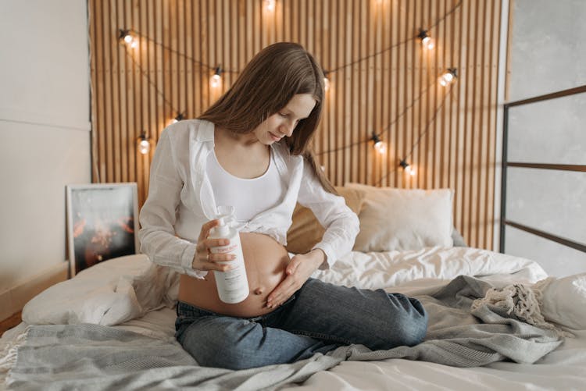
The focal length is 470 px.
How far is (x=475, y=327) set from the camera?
1504 millimetres

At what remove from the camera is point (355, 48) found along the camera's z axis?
3.53 meters

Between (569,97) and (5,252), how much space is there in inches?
152

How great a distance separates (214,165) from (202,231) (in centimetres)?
41

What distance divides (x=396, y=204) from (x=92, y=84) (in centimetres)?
238

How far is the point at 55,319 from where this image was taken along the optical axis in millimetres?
1637

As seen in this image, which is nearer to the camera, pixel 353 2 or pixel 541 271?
pixel 541 271

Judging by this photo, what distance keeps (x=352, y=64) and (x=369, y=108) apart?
351 millimetres

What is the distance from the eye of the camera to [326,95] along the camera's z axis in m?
3.50

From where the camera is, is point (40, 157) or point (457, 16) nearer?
point (40, 157)

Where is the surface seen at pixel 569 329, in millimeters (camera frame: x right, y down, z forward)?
(892, 434, 1511)

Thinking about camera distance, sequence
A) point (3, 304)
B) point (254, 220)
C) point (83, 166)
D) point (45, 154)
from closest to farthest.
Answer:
point (254, 220), point (3, 304), point (45, 154), point (83, 166)

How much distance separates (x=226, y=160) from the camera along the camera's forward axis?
67.0 inches

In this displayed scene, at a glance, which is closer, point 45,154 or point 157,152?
point 157,152

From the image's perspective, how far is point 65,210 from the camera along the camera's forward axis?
319 centimetres

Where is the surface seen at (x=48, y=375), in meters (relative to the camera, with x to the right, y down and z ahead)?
(-0.67, 0.49, 1.28)

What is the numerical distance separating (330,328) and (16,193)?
6.53 ft

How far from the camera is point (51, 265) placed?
9.86 ft

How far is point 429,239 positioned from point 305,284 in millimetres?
1566

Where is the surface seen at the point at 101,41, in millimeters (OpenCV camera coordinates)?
(-1416, -1141, 3467)

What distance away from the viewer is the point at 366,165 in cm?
361

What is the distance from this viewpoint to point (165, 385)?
119cm

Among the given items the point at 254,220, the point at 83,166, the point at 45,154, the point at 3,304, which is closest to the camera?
the point at 254,220
